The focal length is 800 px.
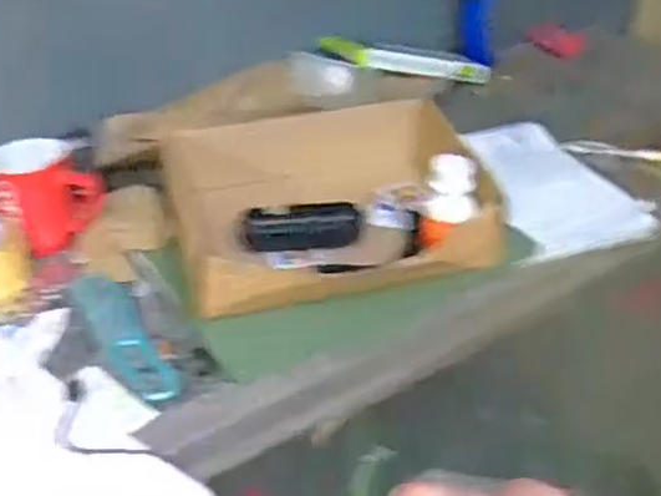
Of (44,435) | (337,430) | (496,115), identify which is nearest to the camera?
(44,435)

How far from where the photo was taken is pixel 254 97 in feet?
3.10

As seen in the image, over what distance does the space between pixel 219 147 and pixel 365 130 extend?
0.15 meters

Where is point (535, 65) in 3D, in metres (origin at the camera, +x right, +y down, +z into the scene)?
(0.290, -0.257, 1.130)

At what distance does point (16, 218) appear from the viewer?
0.74 metres

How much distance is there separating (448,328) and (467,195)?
0.379 feet

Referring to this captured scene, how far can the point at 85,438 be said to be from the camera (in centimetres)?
55.0

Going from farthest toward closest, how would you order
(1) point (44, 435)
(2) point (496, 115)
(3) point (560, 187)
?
1. (2) point (496, 115)
2. (3) point (560, 187)
3. (1) point (44, 435)

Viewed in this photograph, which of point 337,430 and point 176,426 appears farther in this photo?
point 337,430

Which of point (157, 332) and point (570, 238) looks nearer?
point (157, 332)

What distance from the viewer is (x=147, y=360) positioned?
0.63 m

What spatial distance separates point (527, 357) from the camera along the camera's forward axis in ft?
3.48

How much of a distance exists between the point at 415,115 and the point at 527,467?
52.2 centimetres

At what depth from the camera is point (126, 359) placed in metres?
0.63

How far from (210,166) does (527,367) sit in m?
0.52

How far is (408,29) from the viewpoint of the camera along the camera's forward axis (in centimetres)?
116.0

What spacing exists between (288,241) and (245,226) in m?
0.04

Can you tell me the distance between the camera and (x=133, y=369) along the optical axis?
62.3cm

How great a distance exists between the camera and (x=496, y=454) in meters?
1.06

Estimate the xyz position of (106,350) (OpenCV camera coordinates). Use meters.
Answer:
(-0.180, 0.082, 0.639)

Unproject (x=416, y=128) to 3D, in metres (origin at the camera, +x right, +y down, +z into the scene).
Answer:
(0.088, -0.122, 0.817)

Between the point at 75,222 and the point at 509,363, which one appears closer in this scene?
the point at 75,222

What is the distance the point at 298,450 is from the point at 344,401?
57 mm
